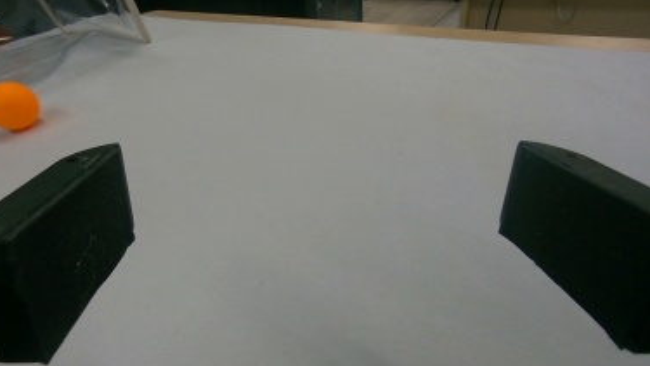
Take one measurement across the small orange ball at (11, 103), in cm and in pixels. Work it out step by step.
Physical size ≈ 4.1 cm
Edge pixels: (11, 82), (11, 130)
Apparent size = 130 − 82 = 48 px
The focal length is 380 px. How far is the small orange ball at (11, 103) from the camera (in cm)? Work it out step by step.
Distance = focal length × physical size ÷ apparent size = 380 × 4.1 ÷ 48 = 32.5 cm
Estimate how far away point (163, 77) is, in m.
0.390
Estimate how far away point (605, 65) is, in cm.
29.5
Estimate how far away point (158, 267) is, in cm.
18.1
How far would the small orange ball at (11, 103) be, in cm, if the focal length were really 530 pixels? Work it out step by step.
Distance = focal length × physical size ÷ apparent size = 530 × 4.1 ÷ 48 = 45.3 cm
